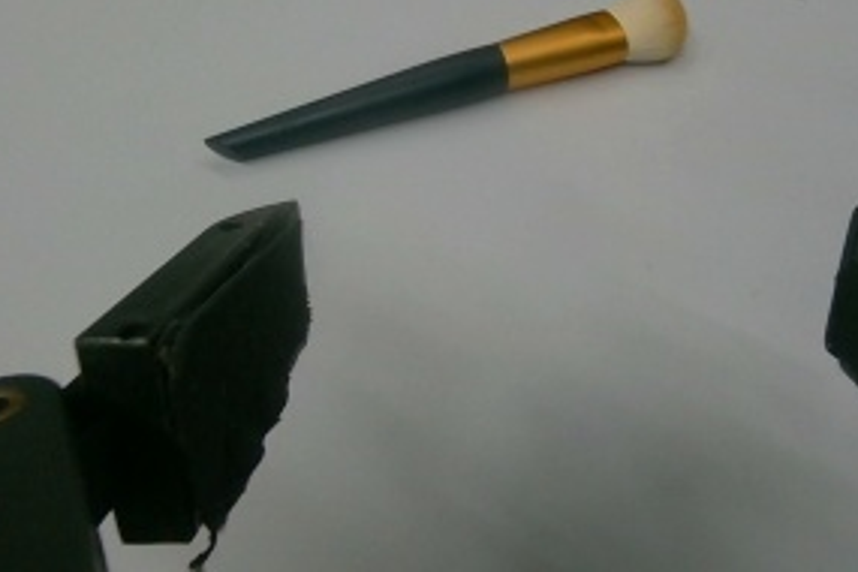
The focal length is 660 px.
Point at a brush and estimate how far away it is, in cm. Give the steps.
Position in the image: (633, 31)
Opposite edges: (264, 156), (684, 14)
Size in the image = √((684 − 264)² + (156 − 14)²) = 443 px
Real size ≈ 15.4 cm
Depth = focal length × real size / size in the image = 660 × 15.4 / 443 = 22.9 cm
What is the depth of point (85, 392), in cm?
6.3
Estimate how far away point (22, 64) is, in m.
0.231
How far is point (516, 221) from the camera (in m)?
0.194
